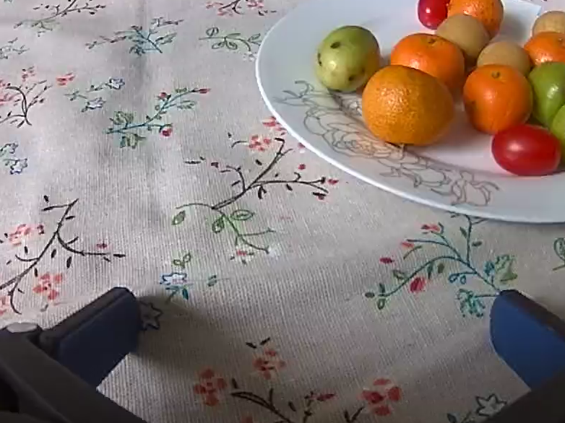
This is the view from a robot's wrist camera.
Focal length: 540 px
<question>What width must the gripper clear to close on the green fruit at <347, 60>? Give it in centimetres. Tell me briefly.</question>
<answer>Maybe 2.9 centimetres.</answer>
<question>Determine whether the red tomato at <524, 148> or the green fruit at <347, 60> is closer to the camera. Tell me briefly.</question>
<answer>The red tomato.</answer>
<question>Camera distance of the floral cloth at <22, 151>? Give it in centimetres. Tell me briefly.</question>
<answer>Somewhere near 21.5 centimetres.</answer>
<question>In this picture, how far from the camera is the white plate at <456, 174>? Give it in centimetres. Tell me briefly.</question>
<answer>I'd say 19.2 centimetres.</answer>
